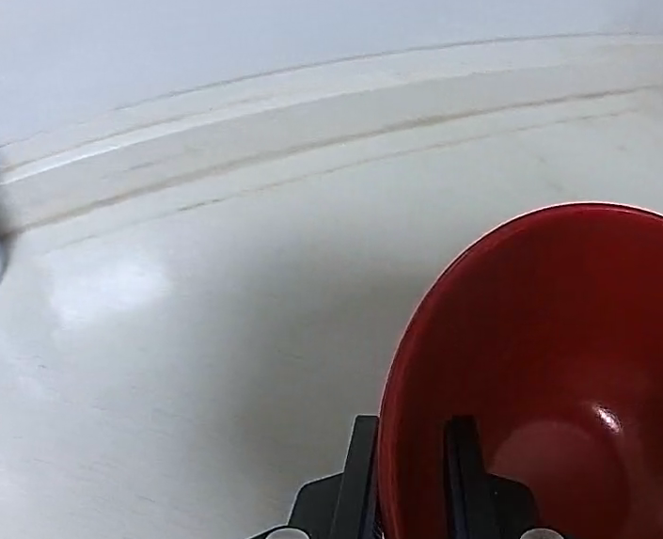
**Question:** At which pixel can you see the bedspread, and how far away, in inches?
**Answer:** I don't see any bedspread in this image.

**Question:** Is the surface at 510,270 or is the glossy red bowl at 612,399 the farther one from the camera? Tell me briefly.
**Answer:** The glossy red bowl at 612,399 is the farther one.

